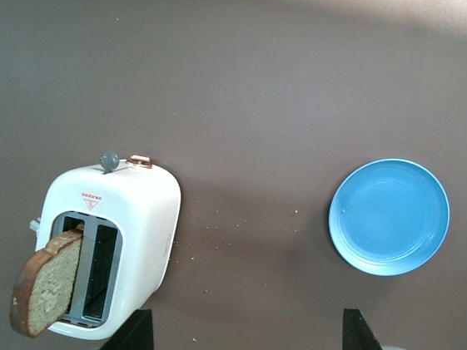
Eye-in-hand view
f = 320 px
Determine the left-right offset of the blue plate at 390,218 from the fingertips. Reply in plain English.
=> It comes to 217 mm right.
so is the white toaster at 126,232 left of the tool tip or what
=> yes
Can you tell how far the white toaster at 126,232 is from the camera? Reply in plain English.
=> 388 mm, roughly.
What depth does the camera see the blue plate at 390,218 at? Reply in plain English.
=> I'd say 549 mm.
